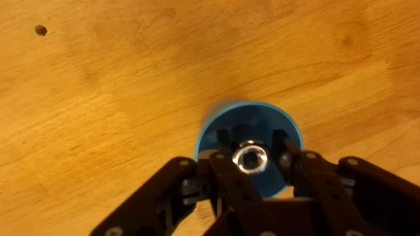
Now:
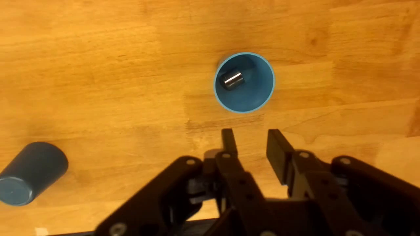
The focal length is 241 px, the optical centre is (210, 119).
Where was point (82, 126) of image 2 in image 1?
out of view
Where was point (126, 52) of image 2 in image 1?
[80, 141]
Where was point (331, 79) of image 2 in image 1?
[391, 86]
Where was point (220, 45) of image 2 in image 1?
[210, 89]
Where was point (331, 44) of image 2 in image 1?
[375, 37]
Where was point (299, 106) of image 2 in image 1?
[353, 138]
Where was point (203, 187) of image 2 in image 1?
on the gripper
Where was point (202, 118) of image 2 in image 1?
hidden
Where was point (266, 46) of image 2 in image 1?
[278, 69]
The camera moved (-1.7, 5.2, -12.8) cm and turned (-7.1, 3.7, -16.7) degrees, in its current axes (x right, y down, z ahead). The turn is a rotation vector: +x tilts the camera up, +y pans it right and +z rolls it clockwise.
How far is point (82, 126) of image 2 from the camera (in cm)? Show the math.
Match in image 1: out of view, so can't triangulate
Depth by eye: about 40.3 cm
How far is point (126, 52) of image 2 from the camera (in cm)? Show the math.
Match in image 1: (80, 141)
Lens distortion: small
With the camera's turn undone = (80, 141) rotated by (7.1, -3.7, 16.7) degrees = (62, 69)
Shift in x = 62 - 126 = -64 px
Pixels from centre = 62 - 210 = -148 px
Depth = (focal length * move right - pixels from centre * move ahead) / shift = (241 * (-1.7) - (-148) * (-12.8)) / (-64) = (-409.7 - 1894.4) / (-64) = -2304.1 / (-64) = 36.0 cm
